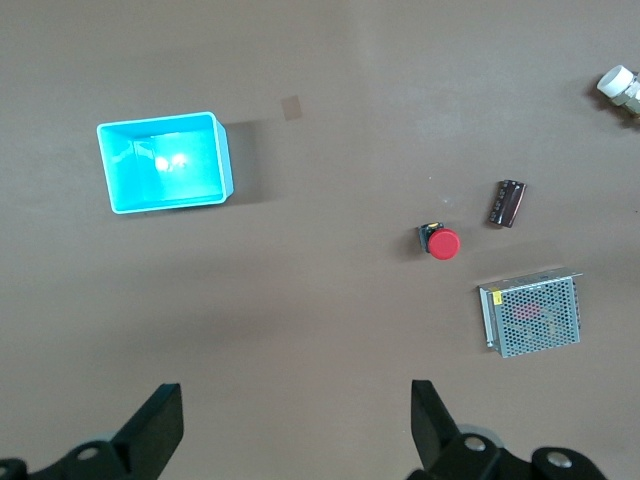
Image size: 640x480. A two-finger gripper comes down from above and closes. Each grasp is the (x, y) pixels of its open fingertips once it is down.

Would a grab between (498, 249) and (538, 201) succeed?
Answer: No

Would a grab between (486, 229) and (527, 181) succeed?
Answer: Yes

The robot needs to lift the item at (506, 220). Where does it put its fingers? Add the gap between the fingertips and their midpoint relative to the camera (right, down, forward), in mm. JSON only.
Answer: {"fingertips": [[492, 227], [514, 177]], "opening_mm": 73, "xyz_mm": [249, -57, 532]}

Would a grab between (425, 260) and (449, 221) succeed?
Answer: Yes

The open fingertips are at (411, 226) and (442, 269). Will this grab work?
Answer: Yes

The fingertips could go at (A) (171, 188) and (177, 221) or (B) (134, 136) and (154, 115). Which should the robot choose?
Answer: A

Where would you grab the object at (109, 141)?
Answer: [[153, 107], [162, 142]]

